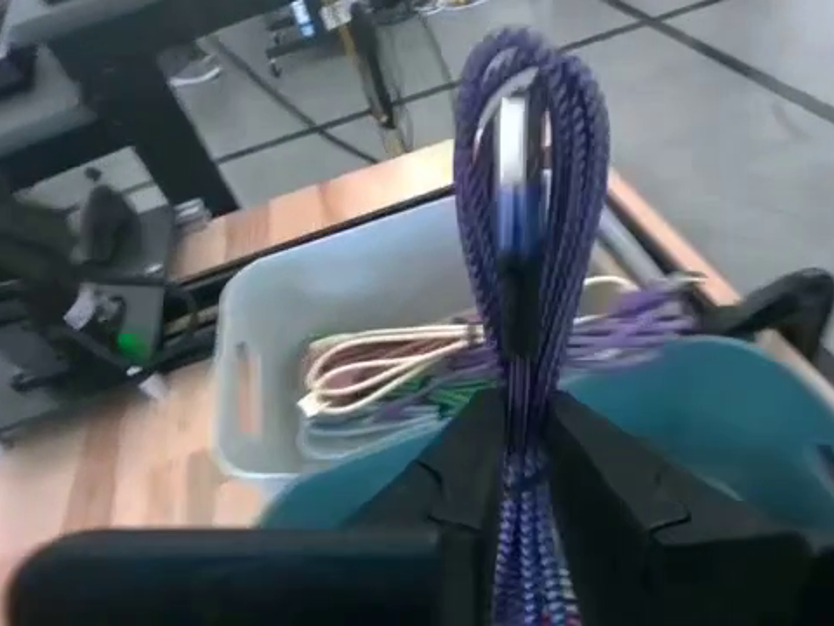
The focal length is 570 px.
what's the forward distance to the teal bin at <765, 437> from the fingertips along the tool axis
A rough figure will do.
Looks like 0.08 meters.
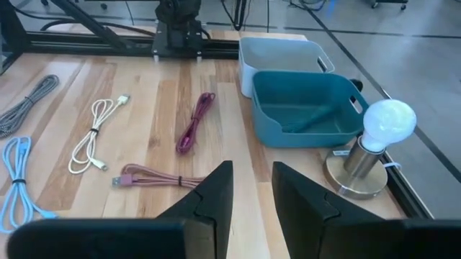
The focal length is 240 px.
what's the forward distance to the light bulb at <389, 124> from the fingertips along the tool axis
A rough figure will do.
Looks like 0.18 meters.
